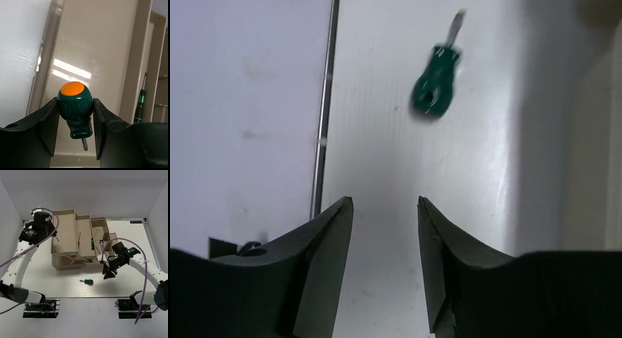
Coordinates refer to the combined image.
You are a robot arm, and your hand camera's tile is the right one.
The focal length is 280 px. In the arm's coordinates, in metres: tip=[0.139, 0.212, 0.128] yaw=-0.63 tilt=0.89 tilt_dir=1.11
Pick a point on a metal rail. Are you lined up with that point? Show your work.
Metal rail: at (325, 106)
Where the gripper would land if lowered vertically: (412, 189)
Offset right in the image: about -0.088 m
Offset up in the image: about 0.080 m
Image right, in the arm's axes = (cos(yaw), sin(yaw)) = (cos(-0.63), sin(-0.63)) = (0.808, -0.589)
Image up, in the arm's axes = (-sin(yaw), cos(yaw)) = (0.589, 0.808)
Move = offset right * image right + offset up * image up = -0.088 * (0.808, -0.589) + 0.080 * (0.589, 0.808) = (-0.024, 0.116) m
Target = tip + move = (0.139, 0.212) + (-0.024, 0.116) = (0.115, 0.328) m
Length of the move = sqrt((-0.024)^2 + 0.116^2) = 0.118 m
Lined up (within 0.02 m)? 0.118 >= 0.02, so no
